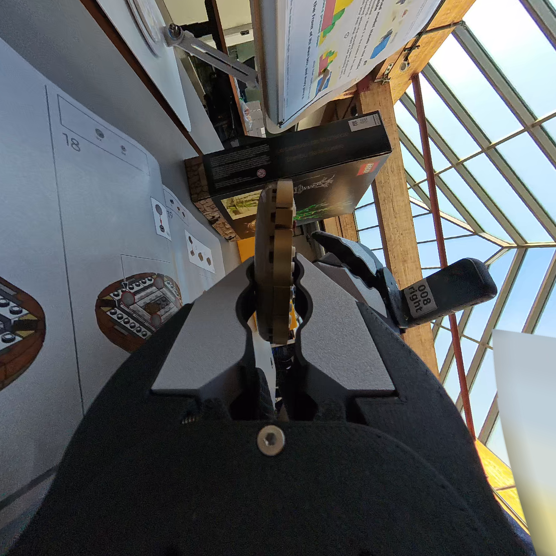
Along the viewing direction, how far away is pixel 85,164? 4.8 inches.
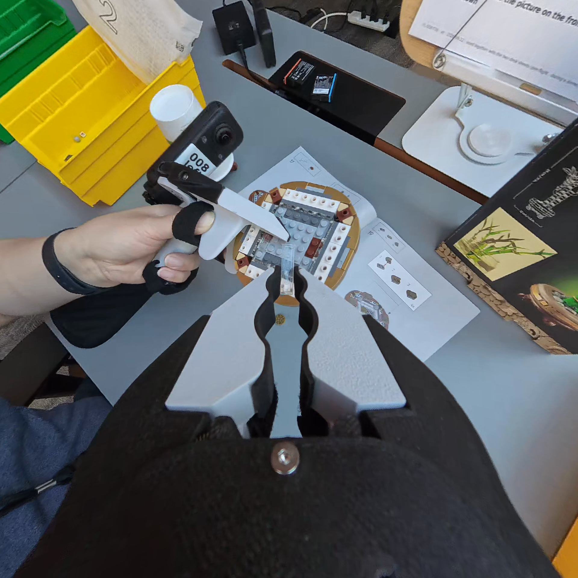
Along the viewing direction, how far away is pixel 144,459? 2.1 inches.
